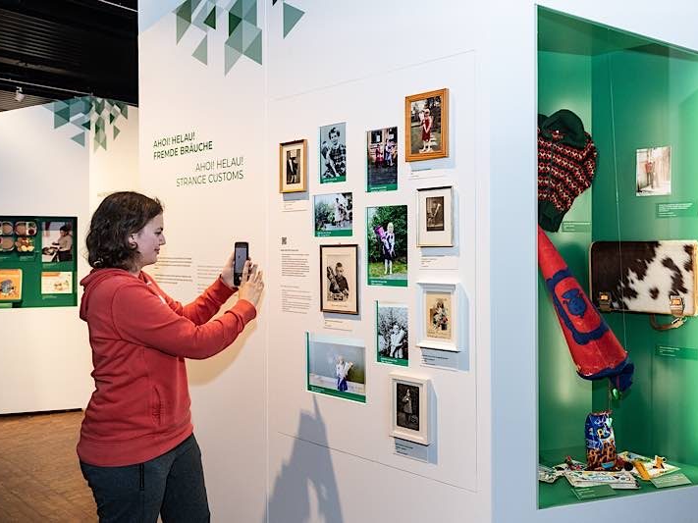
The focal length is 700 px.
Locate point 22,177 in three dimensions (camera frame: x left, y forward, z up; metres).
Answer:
(3.45, 7.44, 0.89)

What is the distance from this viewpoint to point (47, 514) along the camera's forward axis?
15.2 ft

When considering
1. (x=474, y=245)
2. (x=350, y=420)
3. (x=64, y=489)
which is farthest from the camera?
(x=64, y=489)

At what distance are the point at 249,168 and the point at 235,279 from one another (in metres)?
0.53

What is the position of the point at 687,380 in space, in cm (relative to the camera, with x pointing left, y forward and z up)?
(-142, 296, -50)

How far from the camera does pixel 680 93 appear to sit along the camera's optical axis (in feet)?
9.71

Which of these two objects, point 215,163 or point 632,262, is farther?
point 215,163

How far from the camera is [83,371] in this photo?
25.1ft

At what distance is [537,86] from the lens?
7.83 ft

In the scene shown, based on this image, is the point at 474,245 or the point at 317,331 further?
the point at 317,331

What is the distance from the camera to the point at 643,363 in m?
2.93

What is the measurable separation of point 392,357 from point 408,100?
0.92m

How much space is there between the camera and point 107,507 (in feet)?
7.96

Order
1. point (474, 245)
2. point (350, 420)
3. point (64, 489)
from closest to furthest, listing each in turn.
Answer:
point (474, 245), point (350, 420), point (64, 489)

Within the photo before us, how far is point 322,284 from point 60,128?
5.81m

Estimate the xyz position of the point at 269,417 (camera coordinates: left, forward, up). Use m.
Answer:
(0.35, 3.14, -0.70)

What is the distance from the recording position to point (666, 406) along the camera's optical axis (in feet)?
9.68

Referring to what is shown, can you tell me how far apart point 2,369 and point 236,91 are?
552 centimetres

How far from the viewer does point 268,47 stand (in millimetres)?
3121

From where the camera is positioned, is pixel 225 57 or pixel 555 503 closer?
pixel 555 503

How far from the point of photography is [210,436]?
3.55 metres

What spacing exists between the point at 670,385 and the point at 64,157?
6.60 metres

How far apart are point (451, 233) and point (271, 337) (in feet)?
3.72
